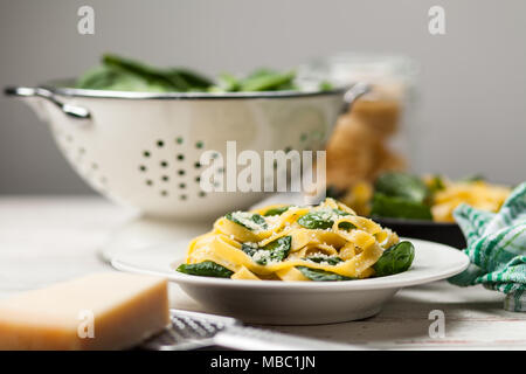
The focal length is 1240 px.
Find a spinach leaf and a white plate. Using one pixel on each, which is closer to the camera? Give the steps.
Spinach leaf: at (147, 71), depth: about 102.2 cm
White plate: at (295, 295), depth: about 76.5 cm
Comparison: 76.5 < 102.2
Closer to the camera: white plate
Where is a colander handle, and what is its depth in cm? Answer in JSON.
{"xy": [50, 98], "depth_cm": 96.9}
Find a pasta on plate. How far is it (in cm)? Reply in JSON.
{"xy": [298, 246], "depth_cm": 79.3}
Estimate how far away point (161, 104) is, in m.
0.948
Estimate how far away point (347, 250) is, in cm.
79.4
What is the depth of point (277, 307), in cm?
77.6
